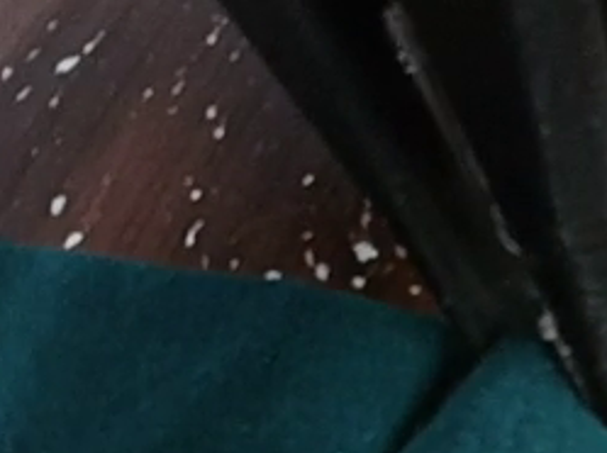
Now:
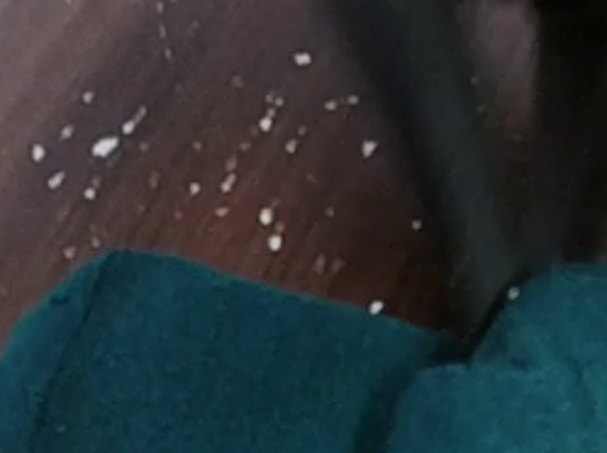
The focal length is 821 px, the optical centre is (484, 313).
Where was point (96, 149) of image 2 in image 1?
[59, 67]
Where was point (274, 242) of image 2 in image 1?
[218, 132]
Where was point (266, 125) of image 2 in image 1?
[212, 40]
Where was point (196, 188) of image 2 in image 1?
[149, 93]
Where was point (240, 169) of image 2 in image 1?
[188, 76]
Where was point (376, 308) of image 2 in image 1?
[308, 180]
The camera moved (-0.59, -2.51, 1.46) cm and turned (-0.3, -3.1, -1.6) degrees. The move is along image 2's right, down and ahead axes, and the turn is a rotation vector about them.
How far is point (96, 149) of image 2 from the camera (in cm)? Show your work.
In image 1: (59, 67)
Lens distortion: too large to triangulate
Depth ≈ 15.0 cm
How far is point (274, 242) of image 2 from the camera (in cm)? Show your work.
In image 1: (218, 132)
Lens distortion: too large to triangulate
Depth ≈ 14.0 cm
